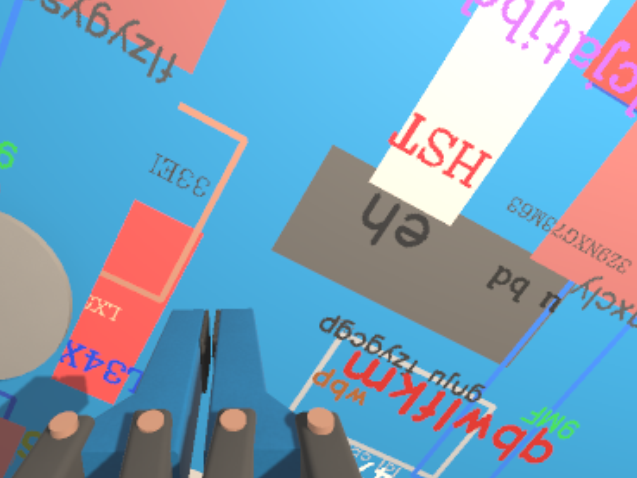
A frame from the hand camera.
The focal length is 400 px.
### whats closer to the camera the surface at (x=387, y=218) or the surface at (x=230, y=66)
the surface at (x=230, y=66)

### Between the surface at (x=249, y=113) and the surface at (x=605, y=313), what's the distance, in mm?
205 mm

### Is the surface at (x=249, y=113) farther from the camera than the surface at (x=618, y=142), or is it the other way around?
the surface at (x=618, y=142)

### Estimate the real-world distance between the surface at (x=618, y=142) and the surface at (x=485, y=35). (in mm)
80 mm

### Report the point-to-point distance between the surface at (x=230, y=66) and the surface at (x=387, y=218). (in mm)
100 mm

